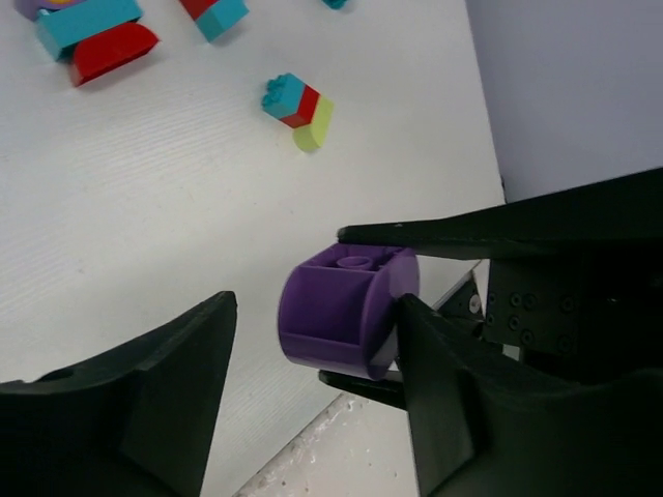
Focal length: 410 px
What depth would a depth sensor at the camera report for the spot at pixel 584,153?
60.6 centimetres.
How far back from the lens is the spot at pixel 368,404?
50.4 centimetres.
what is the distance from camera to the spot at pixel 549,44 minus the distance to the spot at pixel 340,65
13.1 centimetres.
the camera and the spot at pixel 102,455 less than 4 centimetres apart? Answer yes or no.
No.
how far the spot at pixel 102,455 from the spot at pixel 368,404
47.3 centimetres.
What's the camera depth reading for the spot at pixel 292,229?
41.4 centimetres.
